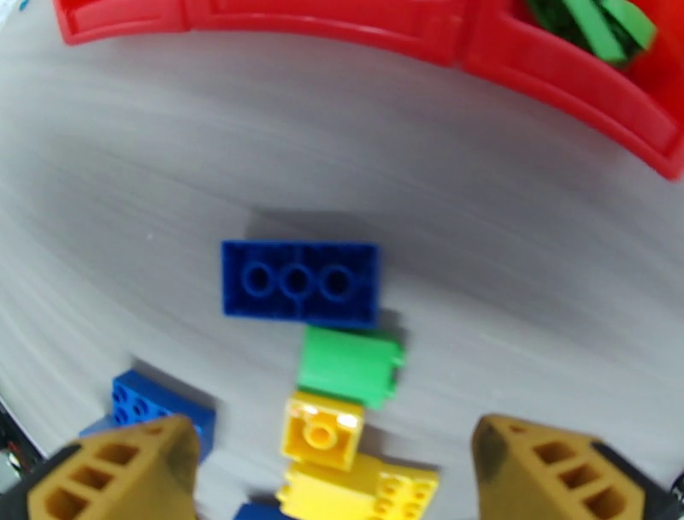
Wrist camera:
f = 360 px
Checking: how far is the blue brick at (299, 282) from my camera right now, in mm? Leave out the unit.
144
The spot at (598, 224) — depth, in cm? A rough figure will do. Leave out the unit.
13
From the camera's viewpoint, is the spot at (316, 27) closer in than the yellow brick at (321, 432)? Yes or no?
yes
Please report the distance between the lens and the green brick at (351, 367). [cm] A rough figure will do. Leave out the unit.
14
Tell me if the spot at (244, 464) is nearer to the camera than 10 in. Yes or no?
yes
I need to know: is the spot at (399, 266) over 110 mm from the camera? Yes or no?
yes
